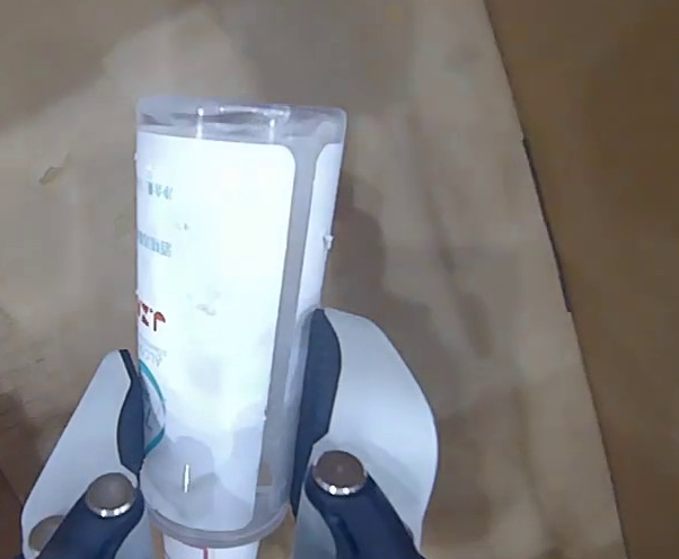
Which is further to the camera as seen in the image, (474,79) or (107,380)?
(474,79)

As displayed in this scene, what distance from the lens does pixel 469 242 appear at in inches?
7.29

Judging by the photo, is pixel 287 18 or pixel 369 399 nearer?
pixel 369 399

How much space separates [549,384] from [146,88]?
166 millimetres

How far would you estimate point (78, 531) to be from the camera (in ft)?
0.24

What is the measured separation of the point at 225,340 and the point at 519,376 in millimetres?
131

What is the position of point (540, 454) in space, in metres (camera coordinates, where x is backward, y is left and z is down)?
(-0.202, -0.072, 0.064)

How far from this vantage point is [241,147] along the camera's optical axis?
84 mm

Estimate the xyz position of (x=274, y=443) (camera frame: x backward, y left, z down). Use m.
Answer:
(-0.105, 0.012, 0.033)

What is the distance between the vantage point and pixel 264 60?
169mm

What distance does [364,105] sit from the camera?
0.572 ft

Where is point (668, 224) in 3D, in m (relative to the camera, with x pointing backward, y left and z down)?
(-0.121, -0.066, -0.010)

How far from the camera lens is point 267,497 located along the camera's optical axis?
0.358 ft

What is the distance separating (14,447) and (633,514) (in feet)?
0.73

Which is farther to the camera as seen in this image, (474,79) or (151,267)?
(474,79)

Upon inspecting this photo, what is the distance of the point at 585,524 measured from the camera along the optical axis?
0.21 m

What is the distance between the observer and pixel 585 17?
0.12 meters

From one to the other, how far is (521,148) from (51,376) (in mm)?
176

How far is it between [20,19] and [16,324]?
0.329 ft

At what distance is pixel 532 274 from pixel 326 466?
126 millimetres

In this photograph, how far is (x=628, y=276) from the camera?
0.14 m
